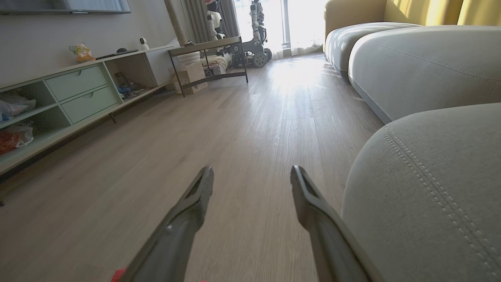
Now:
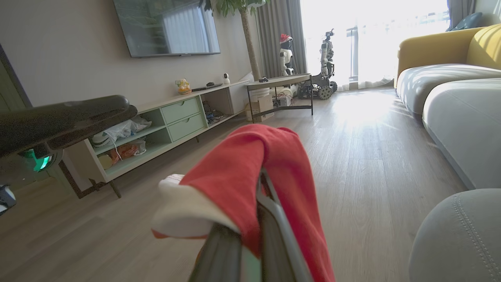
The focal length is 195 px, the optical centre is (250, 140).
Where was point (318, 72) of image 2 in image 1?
[250, 37]
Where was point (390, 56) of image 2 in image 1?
[318, 20]
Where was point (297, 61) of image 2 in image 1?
[229, 27]
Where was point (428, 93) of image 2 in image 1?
[351, 47]
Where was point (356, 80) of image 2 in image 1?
[289, 47]
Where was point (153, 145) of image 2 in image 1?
[45, 132]
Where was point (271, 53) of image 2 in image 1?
[198, 16]
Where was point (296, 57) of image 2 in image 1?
[226, 23]
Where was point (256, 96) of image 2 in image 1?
[183, 64]
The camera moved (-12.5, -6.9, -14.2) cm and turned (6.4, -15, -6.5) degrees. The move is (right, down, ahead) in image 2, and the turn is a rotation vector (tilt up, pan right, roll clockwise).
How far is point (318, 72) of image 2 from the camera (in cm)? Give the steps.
Same point in image 1: (250, 37)
Lens distortion: small
Without the rotation = (250, 37) rotated by (-6.4, 15, 6.5) degrees = (311, 63)
Parallax in y = 63 - 72 = -9 px, too small to triangulate
Depth ≈ 323.6 cm
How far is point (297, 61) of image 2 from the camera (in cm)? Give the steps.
Same point in image 1: (229, 27)
Lens distortion: small
Without the rotation = (229, 27) rotated by (-6.4, 15, 6.5) degrees = (291, 54)
Parallax in y = 54 - 61 = -7 px, too small to triangulate
Depth ≈ 340.3 cm
